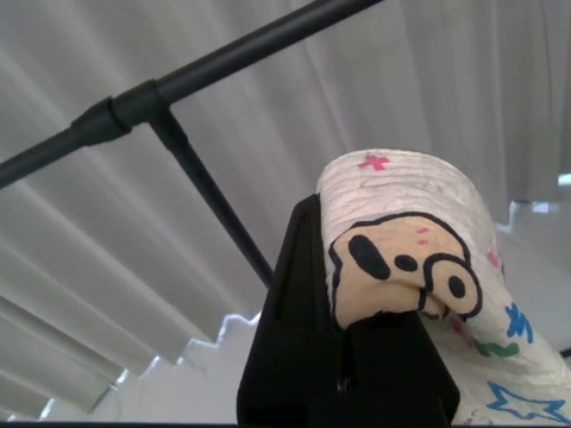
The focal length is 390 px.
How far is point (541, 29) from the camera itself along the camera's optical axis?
0.972m

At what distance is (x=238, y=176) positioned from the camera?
112.1 cm

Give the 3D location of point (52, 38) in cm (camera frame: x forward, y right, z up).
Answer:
(78.9, -47.5, 35.9)

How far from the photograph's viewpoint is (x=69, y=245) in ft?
3.700

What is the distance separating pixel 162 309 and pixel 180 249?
0.922ft

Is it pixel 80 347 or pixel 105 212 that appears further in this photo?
pixel 80 347

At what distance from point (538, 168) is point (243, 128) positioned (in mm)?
994

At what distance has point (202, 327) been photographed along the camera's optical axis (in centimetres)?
146.8

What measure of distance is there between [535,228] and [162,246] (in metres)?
1.270

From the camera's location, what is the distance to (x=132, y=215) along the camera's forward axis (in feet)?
3.713

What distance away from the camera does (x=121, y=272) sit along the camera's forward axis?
123.6cm

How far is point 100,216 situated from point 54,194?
0.134 meters

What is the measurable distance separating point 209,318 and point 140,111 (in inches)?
50.66

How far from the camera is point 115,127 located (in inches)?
12.78

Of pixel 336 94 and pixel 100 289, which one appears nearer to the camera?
pixel 336 94

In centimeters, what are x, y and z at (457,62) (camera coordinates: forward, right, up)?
(101.3, 45.5, 40.2)

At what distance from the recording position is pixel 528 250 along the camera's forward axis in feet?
4.235

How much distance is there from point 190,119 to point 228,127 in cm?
9.9

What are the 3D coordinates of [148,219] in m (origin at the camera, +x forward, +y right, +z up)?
(1.152, -0.408, -0.016)

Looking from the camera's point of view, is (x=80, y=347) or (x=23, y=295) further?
(x=80, y=347)

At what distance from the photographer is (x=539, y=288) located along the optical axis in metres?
1.195
